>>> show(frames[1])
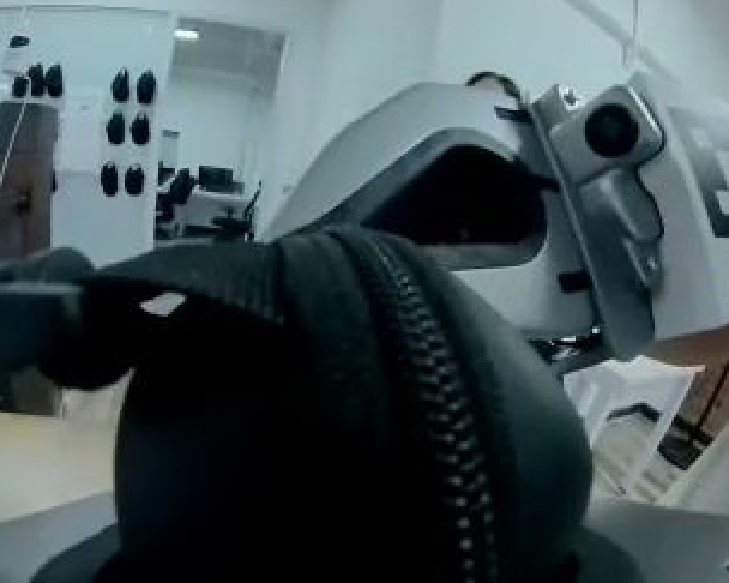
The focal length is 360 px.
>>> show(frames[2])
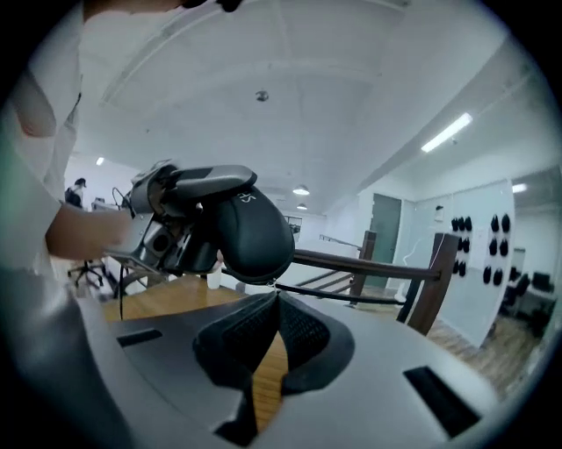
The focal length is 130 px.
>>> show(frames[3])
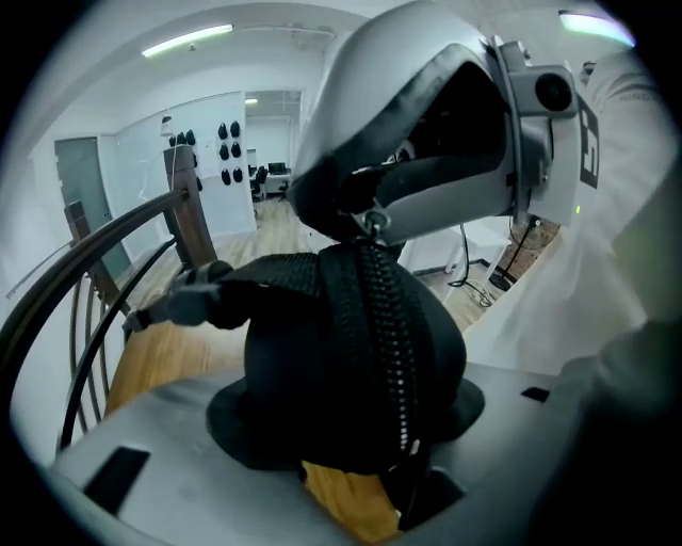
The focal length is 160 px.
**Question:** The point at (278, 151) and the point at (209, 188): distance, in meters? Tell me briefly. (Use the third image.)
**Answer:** It comes to 3.65 m.

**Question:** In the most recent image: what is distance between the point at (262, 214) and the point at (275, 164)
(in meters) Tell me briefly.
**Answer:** approx 2.65 m

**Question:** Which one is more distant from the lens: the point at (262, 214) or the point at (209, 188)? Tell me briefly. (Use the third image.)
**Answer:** The point at (262, 214) is further.

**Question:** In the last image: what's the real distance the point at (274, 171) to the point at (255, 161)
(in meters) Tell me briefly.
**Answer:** 0.75 m

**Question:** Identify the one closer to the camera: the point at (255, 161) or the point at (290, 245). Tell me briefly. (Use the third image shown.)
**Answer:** That would be the point at (290, 245).

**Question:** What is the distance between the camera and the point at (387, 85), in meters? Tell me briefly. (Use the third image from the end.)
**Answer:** 1.44 m.

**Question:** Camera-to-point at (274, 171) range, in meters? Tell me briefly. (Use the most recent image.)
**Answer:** Roughly 4.79 m from the viewpoint.

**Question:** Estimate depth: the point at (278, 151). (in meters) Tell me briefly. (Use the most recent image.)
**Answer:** I'd estimate 4.47 m.

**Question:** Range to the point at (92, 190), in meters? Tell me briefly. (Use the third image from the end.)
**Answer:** 2.32 m, roughly.

